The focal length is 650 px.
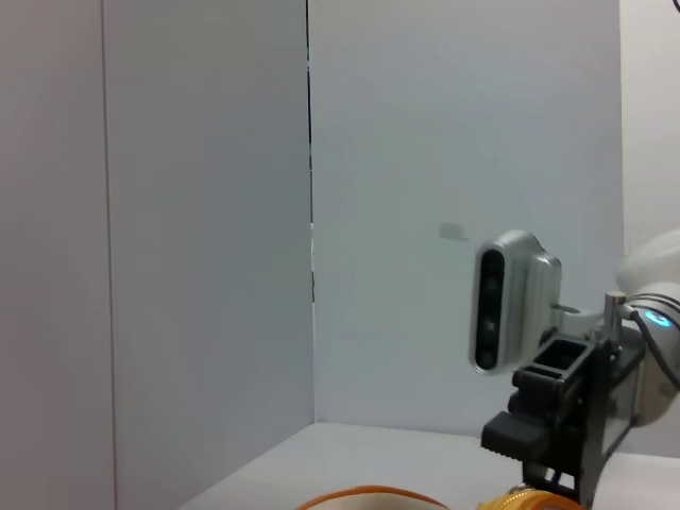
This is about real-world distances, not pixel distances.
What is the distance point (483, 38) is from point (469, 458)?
21.12 inches

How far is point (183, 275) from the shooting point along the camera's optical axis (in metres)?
0.655

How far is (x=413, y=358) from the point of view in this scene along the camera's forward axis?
894mm

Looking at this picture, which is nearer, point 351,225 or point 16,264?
point 16,264

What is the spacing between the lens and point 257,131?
0.804 metres

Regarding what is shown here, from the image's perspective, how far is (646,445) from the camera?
31.31 inches

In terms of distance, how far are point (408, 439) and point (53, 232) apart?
53.4 centimetres

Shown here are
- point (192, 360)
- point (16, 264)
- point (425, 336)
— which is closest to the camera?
point (16, 264)

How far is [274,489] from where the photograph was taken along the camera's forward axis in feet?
2.244

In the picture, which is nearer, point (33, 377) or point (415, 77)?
point (33, 377)

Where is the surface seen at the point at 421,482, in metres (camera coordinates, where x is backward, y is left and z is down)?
(-0.697, -0.095, 0.241)

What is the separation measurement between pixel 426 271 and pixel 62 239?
0.513 meters

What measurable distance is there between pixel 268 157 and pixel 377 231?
19.3 centimetres

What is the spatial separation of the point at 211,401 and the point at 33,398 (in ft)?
0.796

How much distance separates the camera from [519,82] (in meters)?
0.844

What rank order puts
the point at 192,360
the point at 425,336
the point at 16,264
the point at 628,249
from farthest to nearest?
the point at 425,336
the point at 628,249
the point at 192,360
the point at 16,264

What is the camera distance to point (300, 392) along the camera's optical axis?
0.903 m

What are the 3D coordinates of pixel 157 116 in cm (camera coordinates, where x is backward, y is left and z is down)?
(-62.2, 16.7, -13.6)

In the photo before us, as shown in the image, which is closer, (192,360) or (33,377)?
(33,377)

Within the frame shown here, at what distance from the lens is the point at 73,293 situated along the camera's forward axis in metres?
0.517

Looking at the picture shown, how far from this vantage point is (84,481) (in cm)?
52.4

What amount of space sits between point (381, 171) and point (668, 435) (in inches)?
19.45

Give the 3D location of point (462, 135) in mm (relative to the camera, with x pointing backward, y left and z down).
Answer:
(-871, -174, -165)
